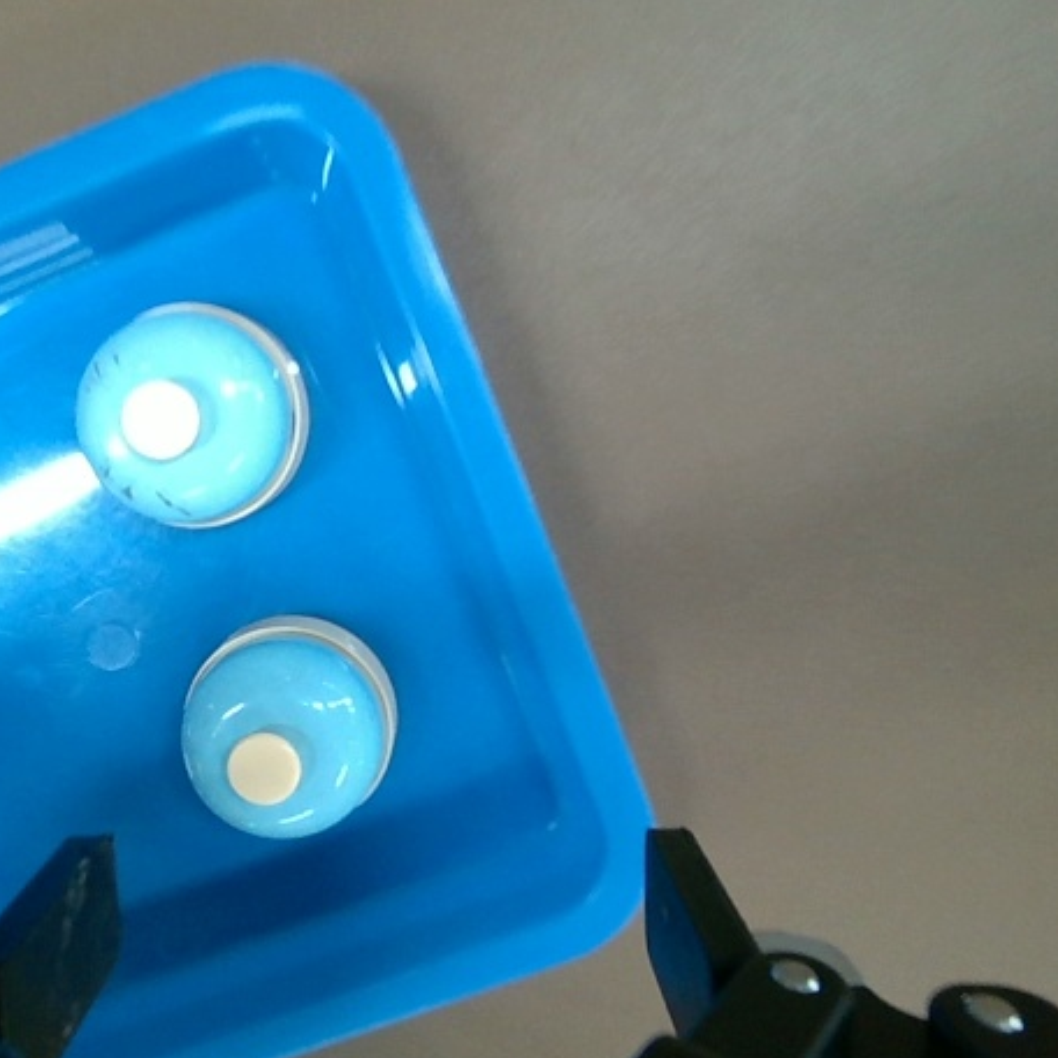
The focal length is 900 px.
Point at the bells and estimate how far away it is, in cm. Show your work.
Pixel: (191, 416)
Opposite edges: (77, 416), (307, 416)
Apparent span = 307 - 77 = 230 px
Real span ~ 6.2 cm
Distance = focal length * real span / apparent span = 900 * 6.2 / 230 = 24.3 cm
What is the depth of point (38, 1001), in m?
0.119
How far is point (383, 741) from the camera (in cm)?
26.3
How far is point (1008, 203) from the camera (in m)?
0.260
